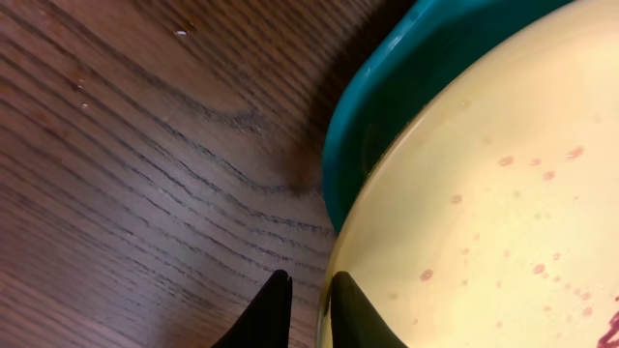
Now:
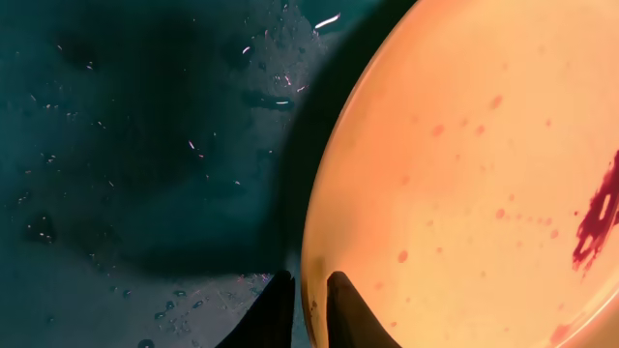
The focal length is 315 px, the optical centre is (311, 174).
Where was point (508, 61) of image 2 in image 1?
out of view
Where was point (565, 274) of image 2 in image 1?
out of view
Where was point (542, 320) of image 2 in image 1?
out of view
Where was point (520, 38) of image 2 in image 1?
out of view
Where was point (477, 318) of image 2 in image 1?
out of view
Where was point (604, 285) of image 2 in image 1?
out of view
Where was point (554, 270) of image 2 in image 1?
out of view
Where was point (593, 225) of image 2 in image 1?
out of view
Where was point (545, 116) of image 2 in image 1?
out of view
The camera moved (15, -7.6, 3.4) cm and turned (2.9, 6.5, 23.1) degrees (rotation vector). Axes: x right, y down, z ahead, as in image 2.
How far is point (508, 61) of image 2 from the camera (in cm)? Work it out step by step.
In image 1: out of view, so can't triangulate
Depth by eye ~ 9.7 cm
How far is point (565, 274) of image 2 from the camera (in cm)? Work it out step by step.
In image 1: out of view, so can't triangulate
Depth by eye ~ 13.6 cm
